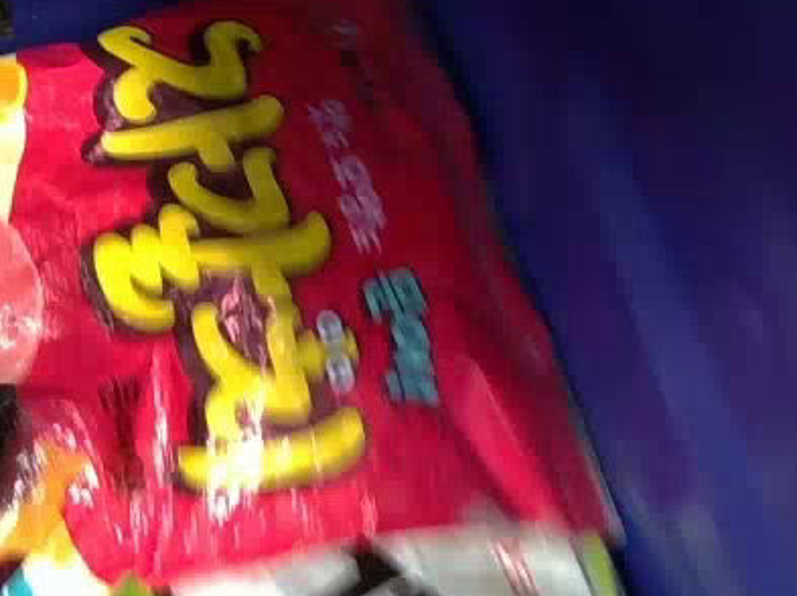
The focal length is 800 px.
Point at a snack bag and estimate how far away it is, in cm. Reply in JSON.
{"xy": [201, 224], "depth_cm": 18.5}
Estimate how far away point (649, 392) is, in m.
0.17
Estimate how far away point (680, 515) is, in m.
0.17
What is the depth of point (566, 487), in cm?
18.4
